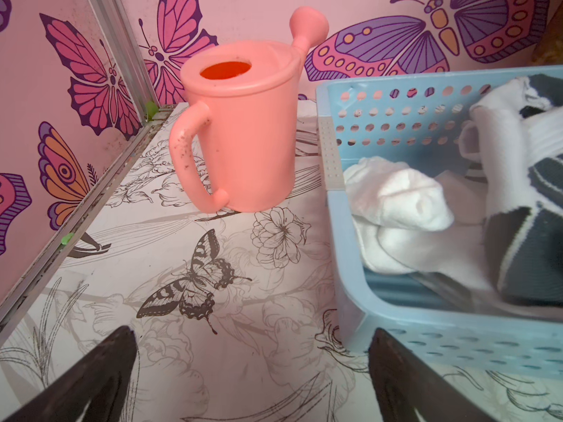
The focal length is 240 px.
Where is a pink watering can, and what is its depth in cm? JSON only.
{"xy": [240, 78], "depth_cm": 16.2}
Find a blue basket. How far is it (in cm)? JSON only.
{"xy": [374, 120], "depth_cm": 23.4}
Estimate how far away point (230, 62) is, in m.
0.191
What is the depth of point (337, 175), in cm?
14.5
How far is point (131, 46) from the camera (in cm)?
38.9
